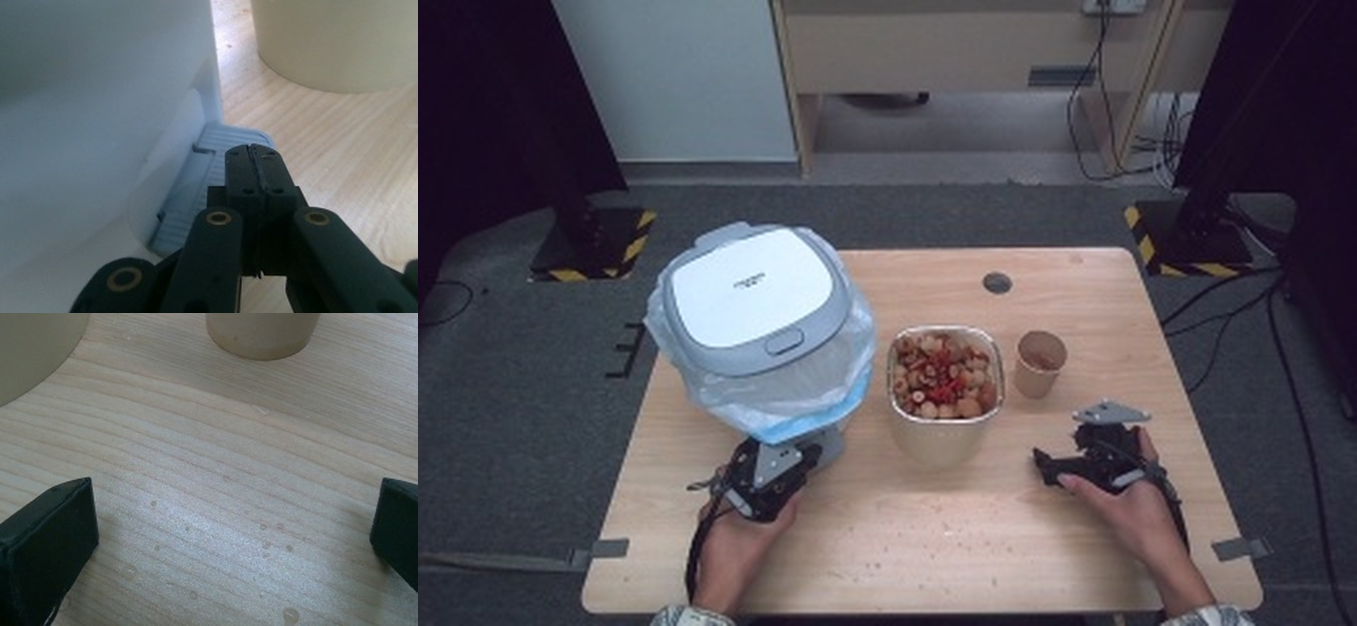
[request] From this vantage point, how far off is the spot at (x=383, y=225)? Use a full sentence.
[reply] Along the camera's viewing axis, the spot at (x=383, y=225) is 139 mm out.
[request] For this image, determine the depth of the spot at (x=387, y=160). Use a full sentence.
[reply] From where the picture was taken, the spot at (x=387, y=160) is about 158 mm away.
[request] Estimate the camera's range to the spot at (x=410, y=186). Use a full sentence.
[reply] The camera's distance to the spot at (x=410, y=186) comes out to 147 mm.
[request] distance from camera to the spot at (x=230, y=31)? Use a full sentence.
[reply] The camera sees the spot at (x=230, y=31) at a depth of 257 mm.
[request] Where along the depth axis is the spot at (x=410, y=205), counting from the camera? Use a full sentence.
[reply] The spot at (x=410, y=205) sits 142 mm from the camera.
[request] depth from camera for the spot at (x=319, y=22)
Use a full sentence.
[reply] The picture puts the spot at (x=319, y=22) at a depth of 160 mm.
